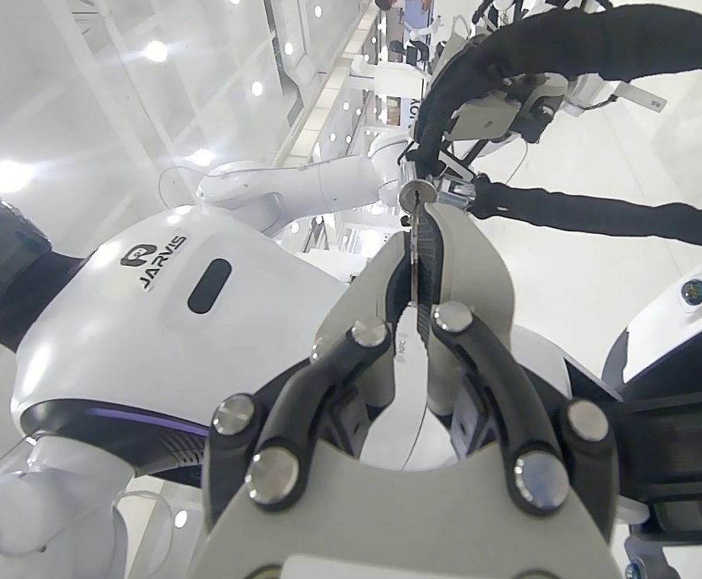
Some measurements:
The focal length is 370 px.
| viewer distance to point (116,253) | 0.44 m |
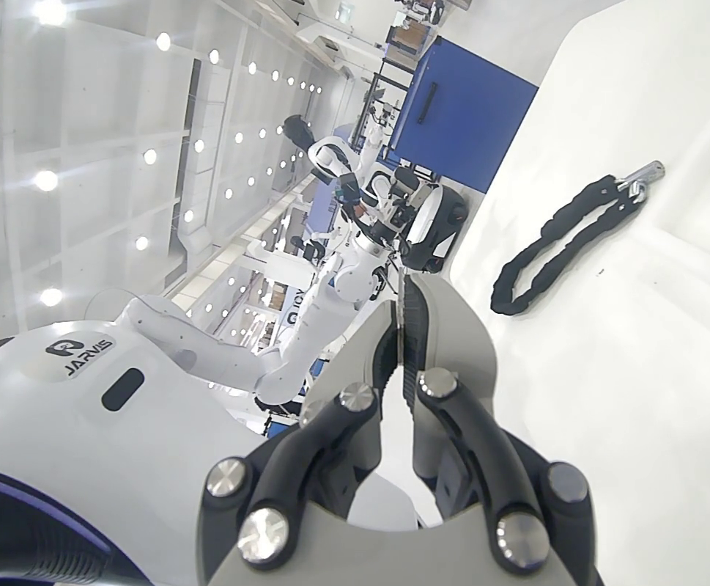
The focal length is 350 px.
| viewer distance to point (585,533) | 0.06 m |
